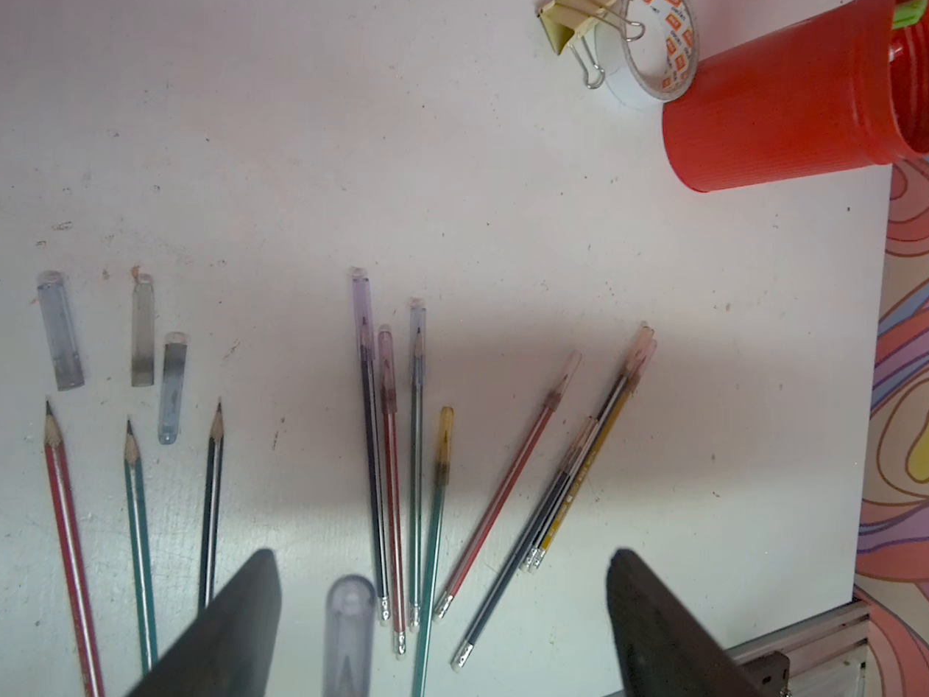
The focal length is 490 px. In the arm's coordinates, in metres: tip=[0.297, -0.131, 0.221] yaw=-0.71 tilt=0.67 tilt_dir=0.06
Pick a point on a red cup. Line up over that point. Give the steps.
Red cup: at (804, 100)
Spot straight below the gripper: (257, 389)
Error right in the image: about 0.328 m
Error up in the image: about 0.170 m
Image right, in the arm's axes = (cos(yaw), sin(yaw)) = (cos(-0.71), sin(-0.71)) = (0.758, -0.652)
Image up, in the arm's axes = (-sin(yaw), cos(yaw)) = (0.652, 0.758)
Move = error right * image right + error up * image up = 0.328 * (0.758, -0.652) + 0.170 * (0.652, 0.758) = (0.359, -0.085) m
New position = tip + move = (0.297, -0.131) + (0.359, -0.085) = (0.656, -0.216) m
Distance to move = sqrt(0.359^2 + (-0.085)^2) = 0.369 m
Lined up to begin with (within 0.02 m)? 0.369 >= 0.02, so no
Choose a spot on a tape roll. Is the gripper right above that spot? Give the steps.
Tape roll: at (648, 66)
Spot straight below the gripper: (257, 389)
Error right in the image: about 0.307 m
Error up in the image: about 0.226 m
Image right, in the arm's axes = (cos(yaw), sin(yaw)) = (cos(-0.71), sin(-0.71)) = (0.758, -0.652)
Image up, in the arm's axes = (-sin(yaw), cos(yaw)) = (0.652, 0.758)
Move = error right * image right + error up * image up = 0.307 * (0.758, -0.652) + 0.226 * (0.652, 0.758) = (0.380, -0.029) m
New position = tip + move = (0.297, -0.131) + (0.380, -0.029) = (0.677, -0.160) m
Distance to move = sqrt(0.380^2 + (-0.029)^2) = 0.381 m
Lined up (within 0.02 m)? 0.381 >= 0.02, so no
